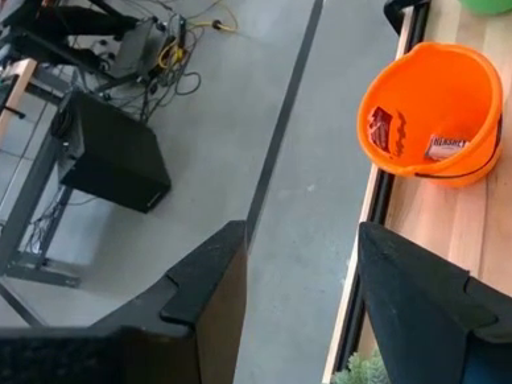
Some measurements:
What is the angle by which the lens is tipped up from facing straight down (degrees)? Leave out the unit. 46
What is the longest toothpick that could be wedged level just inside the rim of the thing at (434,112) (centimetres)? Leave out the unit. 16
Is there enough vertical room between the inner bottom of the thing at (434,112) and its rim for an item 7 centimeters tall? yes
